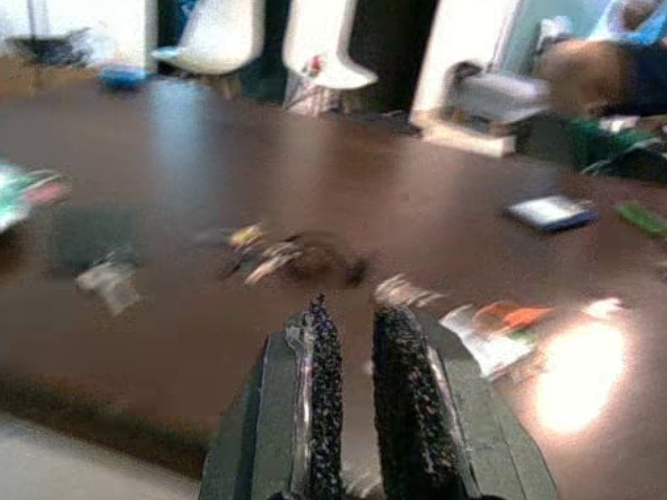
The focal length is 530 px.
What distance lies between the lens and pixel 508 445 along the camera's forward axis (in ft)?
0.236

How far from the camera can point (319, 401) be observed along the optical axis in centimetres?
7.6

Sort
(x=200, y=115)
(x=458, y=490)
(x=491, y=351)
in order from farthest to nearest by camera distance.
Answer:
(x=200, y=115) > (x=491, y=351) > (x=458, y=490)

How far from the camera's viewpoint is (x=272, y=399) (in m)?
0.076

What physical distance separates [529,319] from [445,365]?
0.355 metres

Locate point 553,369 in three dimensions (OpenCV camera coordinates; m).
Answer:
(0.146, 0.080, 0.361)

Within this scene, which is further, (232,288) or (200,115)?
(200,115)

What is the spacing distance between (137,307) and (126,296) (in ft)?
0.048

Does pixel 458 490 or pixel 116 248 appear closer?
pixel 458 490

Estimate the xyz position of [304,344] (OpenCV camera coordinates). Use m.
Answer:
(-0.005, 0.016, 0.088)

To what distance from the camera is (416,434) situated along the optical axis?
2.94 inches

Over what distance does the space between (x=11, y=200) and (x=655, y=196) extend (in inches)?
33.39

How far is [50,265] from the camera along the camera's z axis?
14.59 inches

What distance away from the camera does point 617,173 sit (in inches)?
38.28

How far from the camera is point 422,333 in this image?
0.092 metres

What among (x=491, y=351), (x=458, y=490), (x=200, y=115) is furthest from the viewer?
(x=200, y=115)

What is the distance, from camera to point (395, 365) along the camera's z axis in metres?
0.088

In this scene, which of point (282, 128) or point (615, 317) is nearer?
point (615, 317)

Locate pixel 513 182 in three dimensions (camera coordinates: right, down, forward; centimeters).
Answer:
(26.6, -10.0, 81.0)

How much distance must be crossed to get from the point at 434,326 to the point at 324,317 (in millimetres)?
20

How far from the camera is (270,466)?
6.6cm
